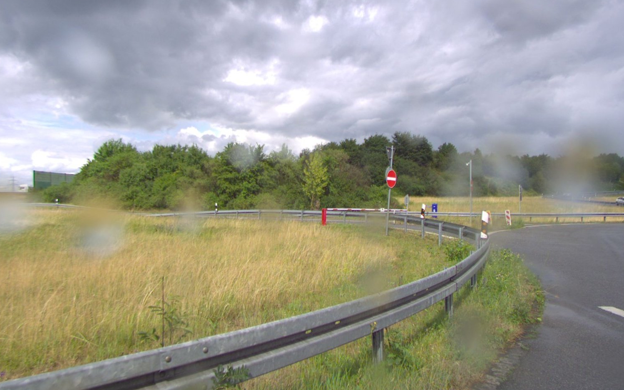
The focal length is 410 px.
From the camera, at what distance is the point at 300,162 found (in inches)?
2096

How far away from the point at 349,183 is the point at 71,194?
144 ft

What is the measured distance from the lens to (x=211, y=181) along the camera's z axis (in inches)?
2081

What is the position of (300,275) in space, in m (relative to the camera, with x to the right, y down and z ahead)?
(-0.25, 1.67, 8.85)

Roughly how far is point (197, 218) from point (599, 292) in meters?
27.1

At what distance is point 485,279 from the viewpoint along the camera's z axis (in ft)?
24.3

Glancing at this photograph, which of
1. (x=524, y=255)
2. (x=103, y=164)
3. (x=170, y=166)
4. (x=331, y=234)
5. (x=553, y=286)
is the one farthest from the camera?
(x=103, y=164)

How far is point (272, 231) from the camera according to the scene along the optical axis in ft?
65.2

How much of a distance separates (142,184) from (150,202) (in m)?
4.96

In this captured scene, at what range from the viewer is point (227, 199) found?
166ft

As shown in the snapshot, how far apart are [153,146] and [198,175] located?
2091 centimetres

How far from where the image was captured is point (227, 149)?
5230cm

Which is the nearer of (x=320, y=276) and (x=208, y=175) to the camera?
(x=320, y=276)

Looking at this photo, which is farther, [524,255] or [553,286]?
[524,255]

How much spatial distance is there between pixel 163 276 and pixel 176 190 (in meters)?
45.5

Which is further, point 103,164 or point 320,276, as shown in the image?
point 103,164

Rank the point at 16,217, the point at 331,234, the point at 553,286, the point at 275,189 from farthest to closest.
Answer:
1. the point at 275,189
2. the point at 16,217
3. the point at 331,234
4. the point at 553,286

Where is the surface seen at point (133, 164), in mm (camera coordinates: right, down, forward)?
(-25898, -4262, 58806)

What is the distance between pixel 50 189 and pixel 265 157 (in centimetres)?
4304

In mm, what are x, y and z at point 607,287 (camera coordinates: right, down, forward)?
(5095, 1546, 7386)

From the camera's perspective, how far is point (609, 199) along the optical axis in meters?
71.7

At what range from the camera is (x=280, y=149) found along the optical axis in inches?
2066

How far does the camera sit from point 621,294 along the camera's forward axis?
6856mm
